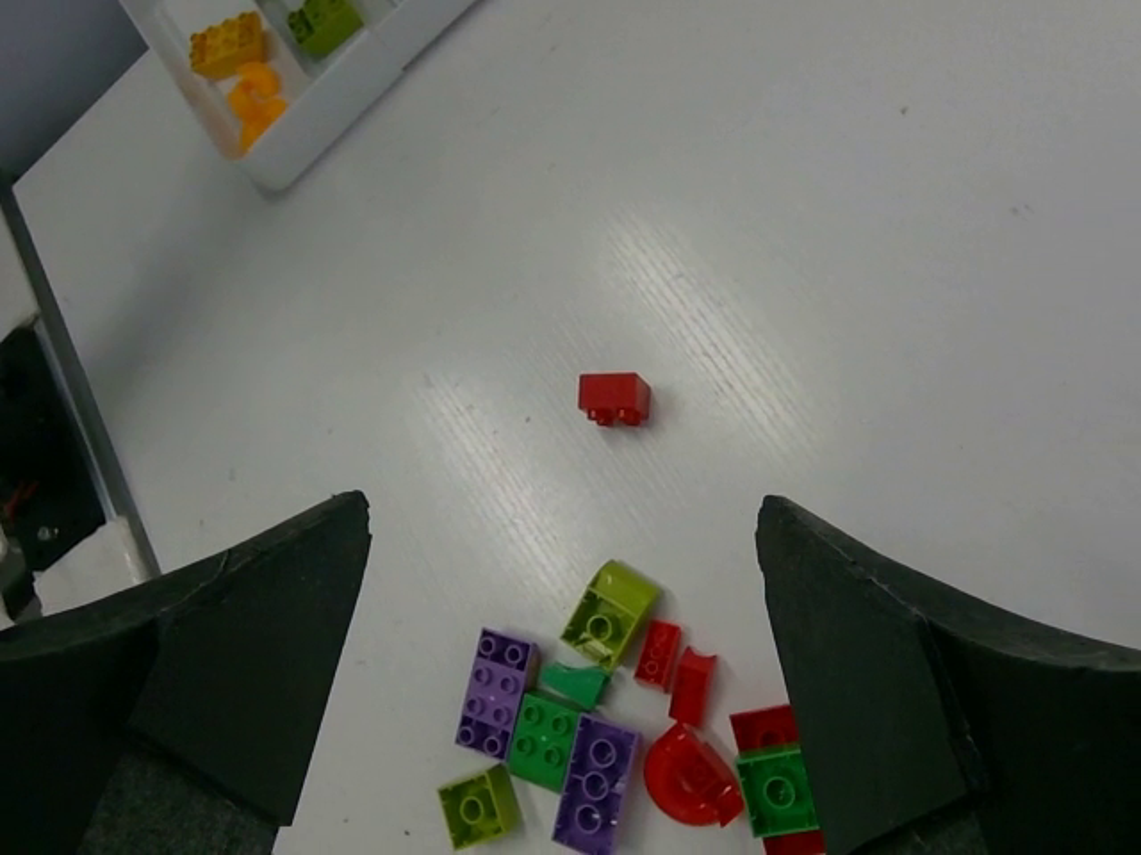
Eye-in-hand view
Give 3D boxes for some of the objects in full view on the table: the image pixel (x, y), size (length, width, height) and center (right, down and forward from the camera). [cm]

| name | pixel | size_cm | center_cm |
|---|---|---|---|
| red toy block | [694, 672] | [3.5, 1.7, 1.8] | [6.1, 13.0, 34.8] |
| green plastic piece | [617, 601] | [5.0, 3.3, 2.3] | [2.1, 9.8, 36.6] |
| red toy block | [662, 640] | [3.2, 1.7, 1.7] | [4.5, 11.5, 35.7] |
| red toy block | [624, 398] | [3.2, 2.4, 3.1] | [2.6, -1.3, 38.2] |
| purple toy block | [503, 668] | [6.1, 3.4, 2.2] | [-3.7, 14.3, 38.0] |

